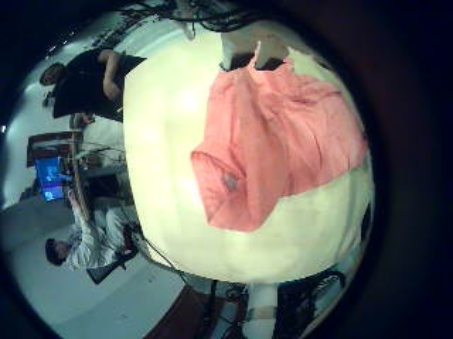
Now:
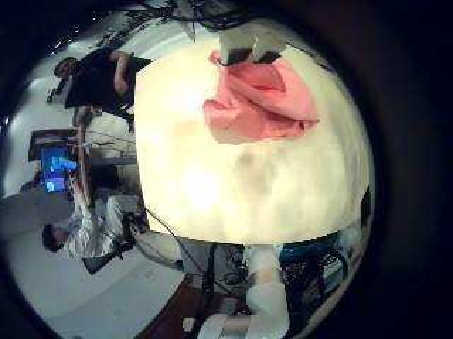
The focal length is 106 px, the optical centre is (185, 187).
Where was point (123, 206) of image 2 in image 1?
[123, 219]
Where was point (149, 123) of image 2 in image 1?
[139, 148]
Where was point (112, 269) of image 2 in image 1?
[116, 274]
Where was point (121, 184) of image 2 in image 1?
[120, 189]
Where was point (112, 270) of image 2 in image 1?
[116, 275]
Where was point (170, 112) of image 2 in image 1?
[165, 136]
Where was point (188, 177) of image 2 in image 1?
[190, 223]
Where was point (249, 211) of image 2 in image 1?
[255, 260]
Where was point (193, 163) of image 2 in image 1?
[196, 209]
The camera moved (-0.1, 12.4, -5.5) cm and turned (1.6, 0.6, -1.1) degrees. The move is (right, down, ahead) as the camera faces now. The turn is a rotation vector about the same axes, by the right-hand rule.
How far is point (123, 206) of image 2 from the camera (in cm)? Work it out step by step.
In image 1: (123, 219)
Lens distortion: too large to triangulate
Depth: about 95.1 cm
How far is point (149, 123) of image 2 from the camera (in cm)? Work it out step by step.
In image 1: (139, 148)
Lens distortion: too large to triangulate
Depth: about 32.9 cm
